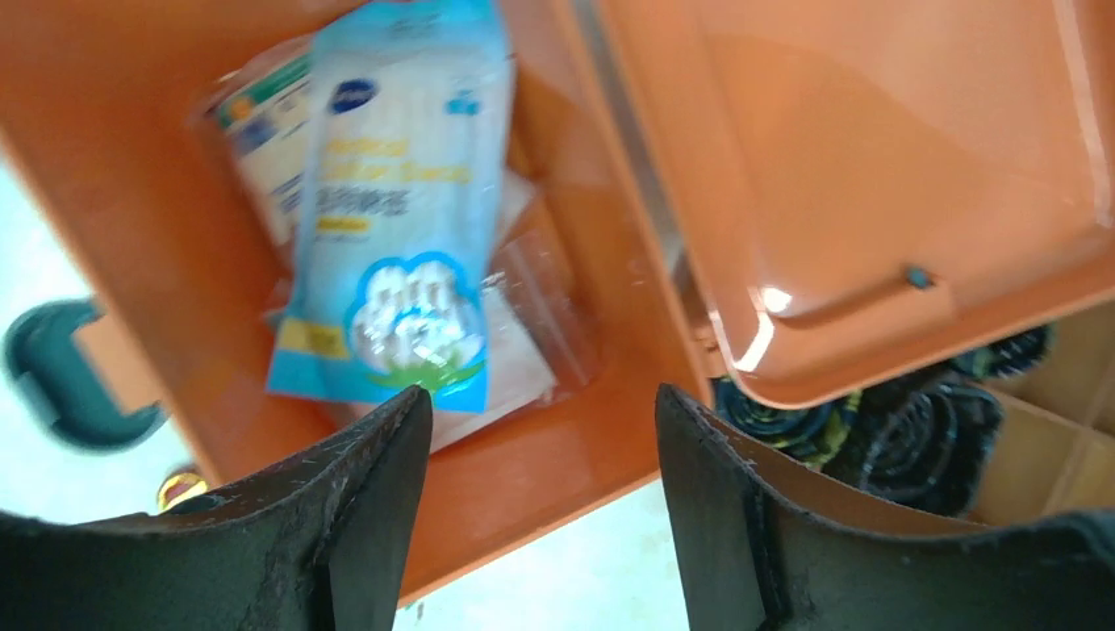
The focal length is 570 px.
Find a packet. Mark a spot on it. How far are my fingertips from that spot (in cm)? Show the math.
Where the fingertips would meet: at (542, 398), depth ≈ 14.9 cm
Packet: at (384, 327), depth ≈ 23.0 cm
Forward = object depth − fingertip depth = 23.0 − 14.9 = 8.1 cm
Right of the fingertips ≈ -6.6 cm
Down from the fingertips ≈ -1.7 cm
Total distance = √(forward² + right² + down²) = √(8.1² + (-6.6)² + (-1.7)²) = 10.6 cm
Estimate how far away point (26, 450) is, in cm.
26.8
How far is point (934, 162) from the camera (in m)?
0.202
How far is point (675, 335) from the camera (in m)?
0.194
